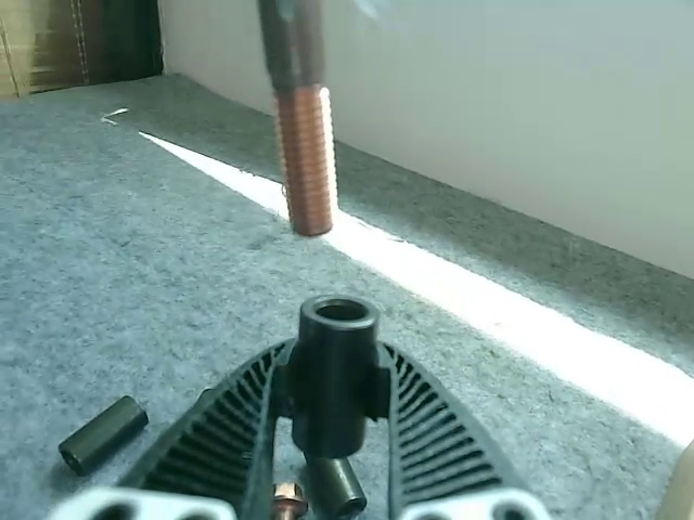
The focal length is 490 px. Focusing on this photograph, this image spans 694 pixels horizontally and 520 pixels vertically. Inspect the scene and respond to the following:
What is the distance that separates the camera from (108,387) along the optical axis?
25.6 centimetres

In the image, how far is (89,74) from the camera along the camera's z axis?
0.669 m

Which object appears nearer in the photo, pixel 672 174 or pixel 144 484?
pixel 144 484

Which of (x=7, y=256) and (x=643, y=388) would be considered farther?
(x=7, y=256)

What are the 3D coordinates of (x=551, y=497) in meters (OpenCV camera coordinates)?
(0.091, 0.113, 0.233)

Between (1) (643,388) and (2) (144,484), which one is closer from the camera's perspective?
(2) (144,484)

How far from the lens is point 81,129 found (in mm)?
523

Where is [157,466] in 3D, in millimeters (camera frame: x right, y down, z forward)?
(-33, 33, 80)

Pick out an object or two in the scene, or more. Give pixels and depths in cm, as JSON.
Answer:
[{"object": "copper bolt", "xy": [287, 502], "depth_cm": 20.2}, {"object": "black sleeve", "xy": [337, 374], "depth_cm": 11.7}]

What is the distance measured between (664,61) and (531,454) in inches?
12.23

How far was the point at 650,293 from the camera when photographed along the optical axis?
387 millimetres

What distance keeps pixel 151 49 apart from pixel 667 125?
660mm

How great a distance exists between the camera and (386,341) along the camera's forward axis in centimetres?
30.7

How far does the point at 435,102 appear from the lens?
0.489 metres

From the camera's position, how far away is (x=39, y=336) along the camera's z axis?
27.8 cm

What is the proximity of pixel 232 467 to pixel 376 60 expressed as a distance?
0.493 metres

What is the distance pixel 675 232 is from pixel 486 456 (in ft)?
1.341

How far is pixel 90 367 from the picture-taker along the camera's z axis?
26.5cm
